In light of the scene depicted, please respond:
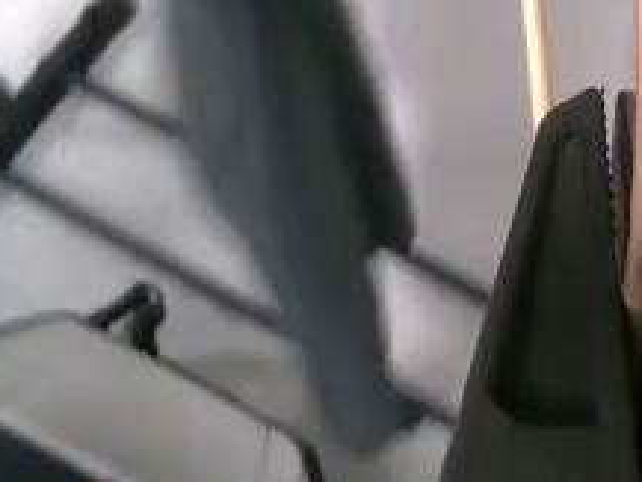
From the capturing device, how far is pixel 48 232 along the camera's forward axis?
3.915 feet

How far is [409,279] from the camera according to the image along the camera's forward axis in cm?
113.8

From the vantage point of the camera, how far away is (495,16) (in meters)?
1.243

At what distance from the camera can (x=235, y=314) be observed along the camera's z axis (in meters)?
1.142

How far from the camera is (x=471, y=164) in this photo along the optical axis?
3.868 ft

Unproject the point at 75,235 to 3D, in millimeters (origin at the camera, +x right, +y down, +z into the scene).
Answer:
(-273, -10, 1190)

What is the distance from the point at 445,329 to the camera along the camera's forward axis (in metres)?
1.116

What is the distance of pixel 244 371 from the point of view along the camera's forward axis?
1.124 m

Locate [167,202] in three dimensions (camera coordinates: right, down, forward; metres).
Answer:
(-0.174, -0.048, 1.194)

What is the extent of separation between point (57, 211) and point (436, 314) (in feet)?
1.496

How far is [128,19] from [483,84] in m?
0.460

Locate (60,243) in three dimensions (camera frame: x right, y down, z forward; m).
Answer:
(-0.289, 0.000, 1.188)

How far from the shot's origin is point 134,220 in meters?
1.190

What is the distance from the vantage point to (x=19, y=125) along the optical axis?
4.004ft
